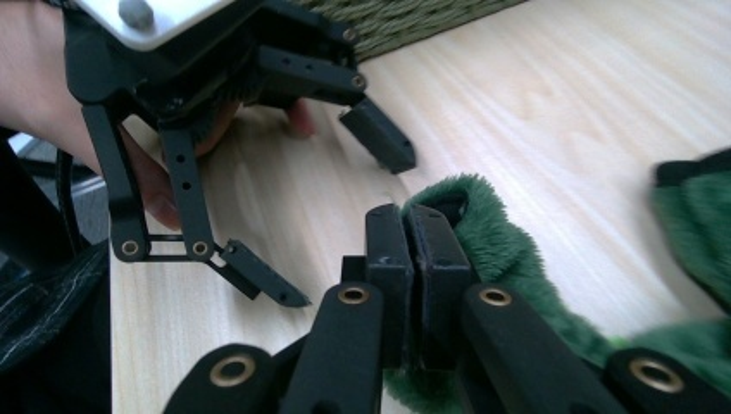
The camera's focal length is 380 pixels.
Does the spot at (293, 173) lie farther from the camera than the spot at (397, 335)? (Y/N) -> Y.
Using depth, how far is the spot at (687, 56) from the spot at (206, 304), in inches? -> 11.5 inches.
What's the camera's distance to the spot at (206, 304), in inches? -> 7.1 inches.
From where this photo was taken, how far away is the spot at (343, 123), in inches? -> 7.3 inches.
